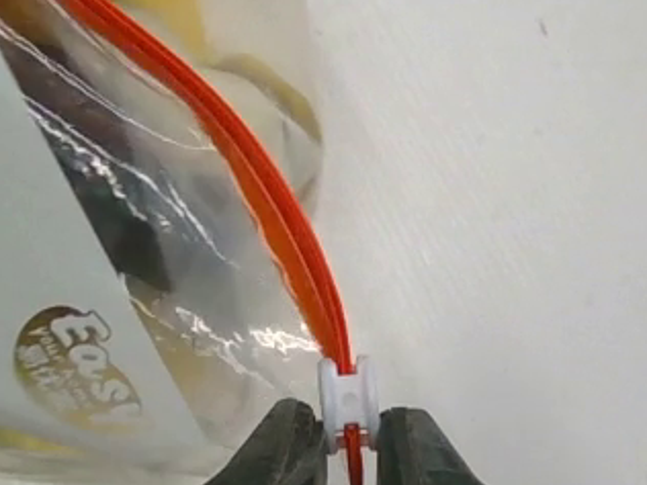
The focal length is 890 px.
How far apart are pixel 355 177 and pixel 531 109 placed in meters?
0.087

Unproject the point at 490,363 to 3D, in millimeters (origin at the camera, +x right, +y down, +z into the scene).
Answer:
(70, 50, 362)

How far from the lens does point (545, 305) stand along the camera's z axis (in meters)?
0.371

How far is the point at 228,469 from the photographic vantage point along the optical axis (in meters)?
0.107

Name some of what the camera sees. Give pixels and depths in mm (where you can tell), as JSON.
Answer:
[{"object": "strip", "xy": [183, 91]}, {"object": "white slider", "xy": [347, 406], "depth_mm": 136}]

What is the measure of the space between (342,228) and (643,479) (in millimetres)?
165

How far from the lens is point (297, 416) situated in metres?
0.131

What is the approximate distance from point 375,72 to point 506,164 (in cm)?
6.9

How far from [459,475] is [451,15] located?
32.3 centimetres

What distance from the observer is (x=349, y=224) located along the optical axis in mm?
367

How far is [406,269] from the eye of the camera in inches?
14.42

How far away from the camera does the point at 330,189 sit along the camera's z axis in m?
0.370

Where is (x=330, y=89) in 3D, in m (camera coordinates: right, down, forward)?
(0.004, -0.064, 0.380)

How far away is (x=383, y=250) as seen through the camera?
367mm

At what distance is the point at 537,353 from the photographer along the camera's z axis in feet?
1.201
